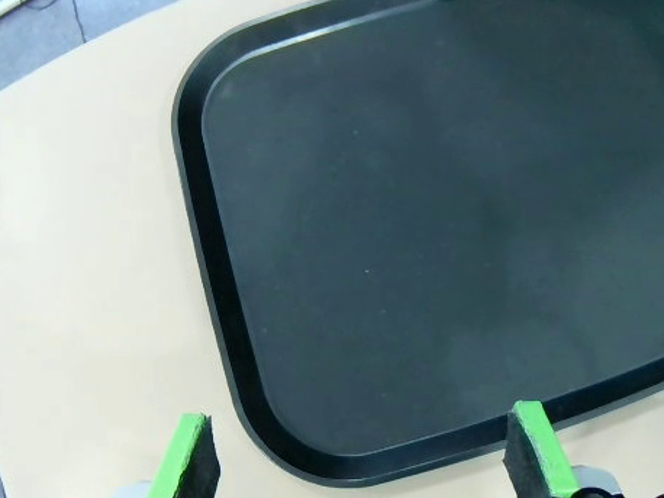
Question: Is point <205, 57> less than 15 in from the camera?
Answer: yes

Question: Would you say point <522, 204> lies more than 5.3 in from where the camera is?
Answer: yes

Question: please estimate depth for point <511, 126>
Report lengths in inches. Tell me briefly.
Answer: It's about 10.8 in away.

Question: Depth reading at point <50, 378> in inches? Tell me briefly.
Answer: 11.5 in or so.

Question: If I'm looking through this camera, how far away is point <328, 154> in inches? Tell me briefly.
Answer: 11.2 in, roughly.

Question: What depth does the camera see point <434, 251> at in inches? Tell me briefly.
Answer: Maybe 10.6 in.

